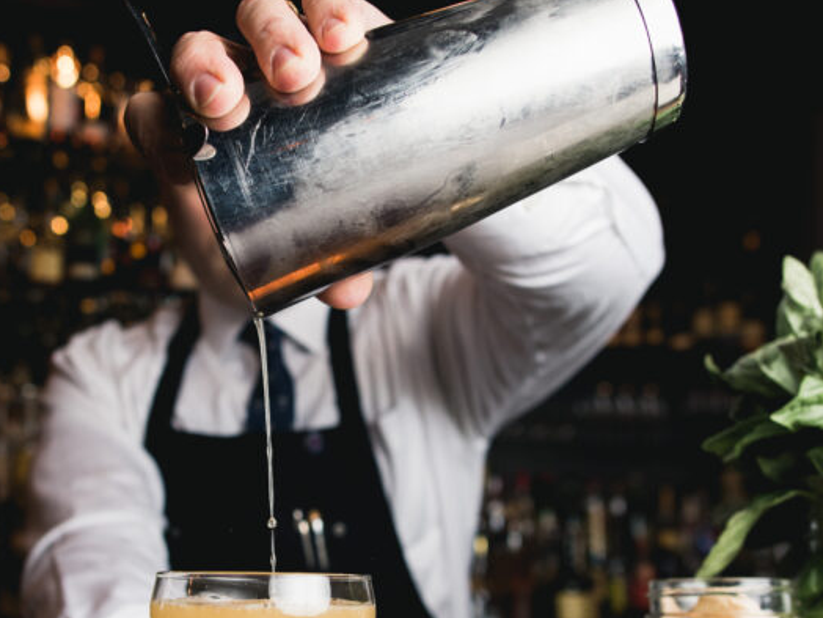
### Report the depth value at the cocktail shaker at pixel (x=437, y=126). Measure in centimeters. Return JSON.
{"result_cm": 50.9}

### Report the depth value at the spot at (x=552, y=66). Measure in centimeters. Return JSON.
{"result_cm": 51.3}

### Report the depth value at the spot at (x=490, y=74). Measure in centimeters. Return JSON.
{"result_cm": 51.1}

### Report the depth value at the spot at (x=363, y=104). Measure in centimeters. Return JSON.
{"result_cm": 50.6}

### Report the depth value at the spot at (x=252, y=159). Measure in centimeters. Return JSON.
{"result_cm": 50.1}

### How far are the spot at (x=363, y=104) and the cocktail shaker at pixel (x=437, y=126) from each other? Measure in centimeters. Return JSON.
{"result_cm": 3.1}

